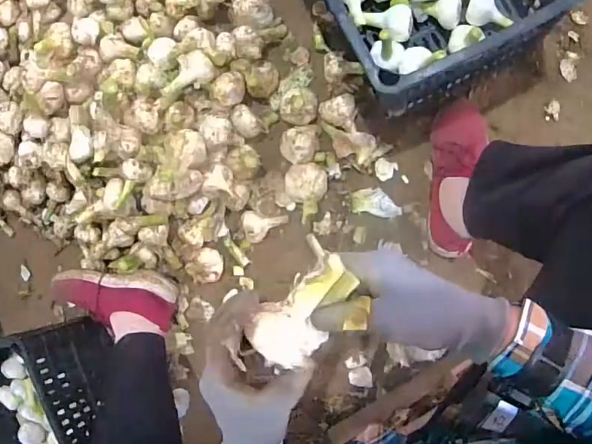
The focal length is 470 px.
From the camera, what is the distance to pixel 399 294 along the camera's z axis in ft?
1.066

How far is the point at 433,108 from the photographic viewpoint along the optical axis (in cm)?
68.8

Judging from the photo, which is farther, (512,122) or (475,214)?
(512,122)

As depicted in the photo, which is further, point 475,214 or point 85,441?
point 85,441

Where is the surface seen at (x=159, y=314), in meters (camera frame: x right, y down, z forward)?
(-0.229, 0.161, 0.751)

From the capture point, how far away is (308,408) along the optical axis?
751mm

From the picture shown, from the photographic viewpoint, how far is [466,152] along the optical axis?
618 millimetres

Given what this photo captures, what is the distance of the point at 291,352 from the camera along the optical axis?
0.329m

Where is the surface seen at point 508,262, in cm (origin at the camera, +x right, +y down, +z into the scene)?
(34.3, 7.5, 69.8)

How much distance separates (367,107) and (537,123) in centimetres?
28.2

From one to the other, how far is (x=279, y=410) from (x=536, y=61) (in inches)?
25.57

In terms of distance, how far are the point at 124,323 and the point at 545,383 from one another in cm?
61.5

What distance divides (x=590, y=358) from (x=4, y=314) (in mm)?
1076

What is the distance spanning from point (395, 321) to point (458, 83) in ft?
1.563

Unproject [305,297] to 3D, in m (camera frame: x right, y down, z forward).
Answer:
(0.007, 0.057, 0.346)

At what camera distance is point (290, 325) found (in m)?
0.343

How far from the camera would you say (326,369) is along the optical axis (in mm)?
752

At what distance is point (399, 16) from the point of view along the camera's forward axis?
2.063 feet

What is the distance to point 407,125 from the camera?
2.304ft

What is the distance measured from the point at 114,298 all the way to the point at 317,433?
1.347 ft
